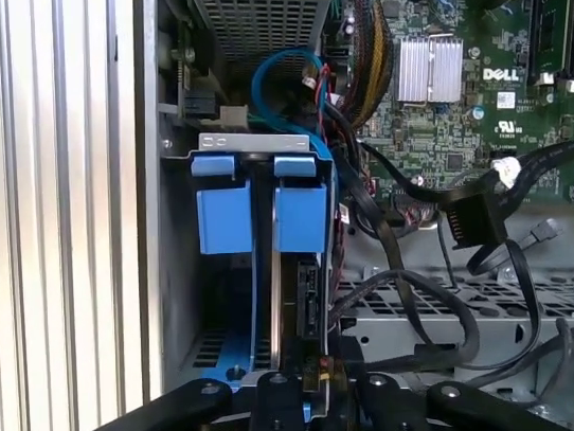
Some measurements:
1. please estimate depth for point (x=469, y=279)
Maybe 31.5 cm.
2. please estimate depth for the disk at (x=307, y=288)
Maybe 17.8 cm.
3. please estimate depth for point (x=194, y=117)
Maybe 18.5 cm.
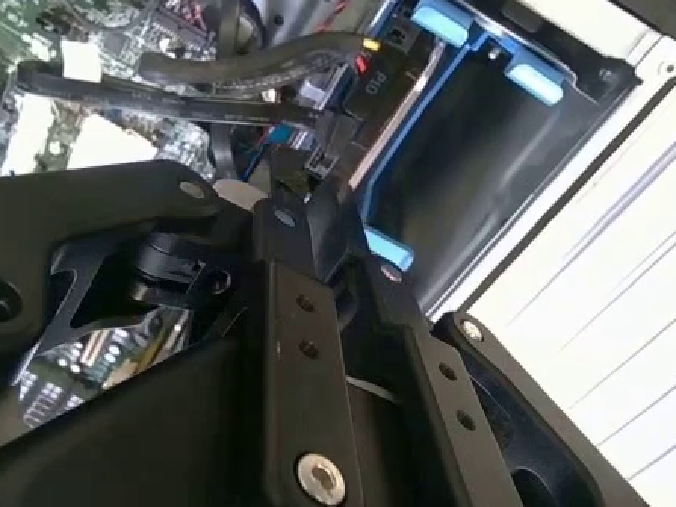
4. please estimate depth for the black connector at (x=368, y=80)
Maybe 17.5 cm.
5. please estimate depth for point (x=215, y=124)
Maybe 21.6 cm.
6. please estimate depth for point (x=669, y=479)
Maybe 47.2 cm.
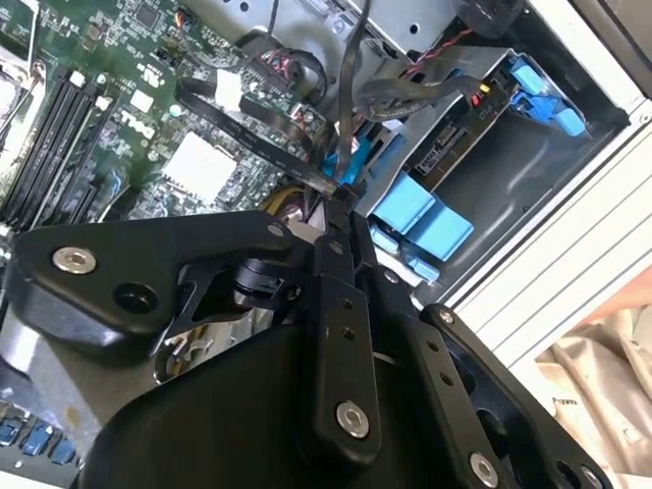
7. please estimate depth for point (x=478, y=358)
Maybe 10.3 cm.
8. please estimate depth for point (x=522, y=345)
Maybe 48.6 cm.
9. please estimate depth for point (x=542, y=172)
Maybe 22.5 cm.
